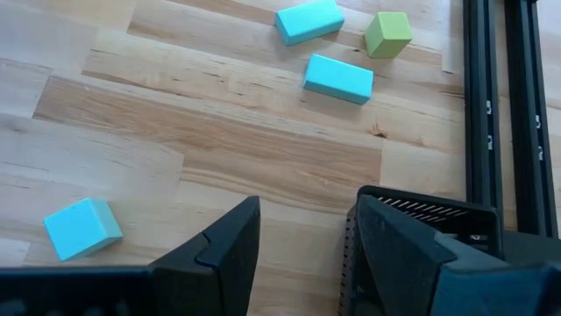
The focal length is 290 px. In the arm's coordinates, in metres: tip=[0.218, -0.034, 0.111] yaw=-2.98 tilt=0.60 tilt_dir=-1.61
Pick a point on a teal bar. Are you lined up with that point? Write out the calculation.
Teal bar: pixel (337, 79)
Spot straight below the gripper: (277, 216)
Gap right in the picture ≈ 0.051 m
Gap up in the picture ≈ 0.122 m
Picture right, in the arm's axes = (cos(yaw), sin(yaw)) = (cos(-2.98), sin(-2.98)) = (-0.987, -0.161)
Picture up, in the arm's axes = (-sin(yaw), cos(yaw)) = (0.161, -0.987)
Move = gap right · picture right + gap up · picture up = 0.051 · (-0.987, -0.161) + 0.122 · (0.161, -0.987) = (-0.031, -0.129) m
Goal = tip + move = (0.218, -0.034) + (-0.031, -0.129) = (0.187, -0.163) m
Distance to move = √((-0.031)² + (-0.129)²) = 0.133 m
Lined up (within 0.02 m)? 0.133 ≥ 0.02, so no
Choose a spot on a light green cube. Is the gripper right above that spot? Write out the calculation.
Light green cube: pixel (388, 34)
Spot straight below the gripper: (277, 216)
Gap right in the picture ≈ 0.098 m
Gap up in the picture ≈ 0.164 m
Picture right, in the arm's axes = (cos(yaw), sin(yaw)) = (cos(-2.98), sin(-2.98)) = (-0.987, -0.161)
Picture up, in the arm's axes = (-sin(yaw), cos(yaw)) = (0.161, -0.987)
Move = gap right · picture right + gap up · picture up = 0.098 · (-0.987, -0.161) + 0.164 · (0.161, -0.987) = (-0.070, -0.178) m
Goal = tip + move = (0.218, -0.034) + (-0.070, -0.178) = (0.148, -0.212) m
Distance to move = √((-0.070)² + (-0.178)²) = 0.191 m
Lined up (within 0.02 m)? 0.191 ≥ 0.02, so no
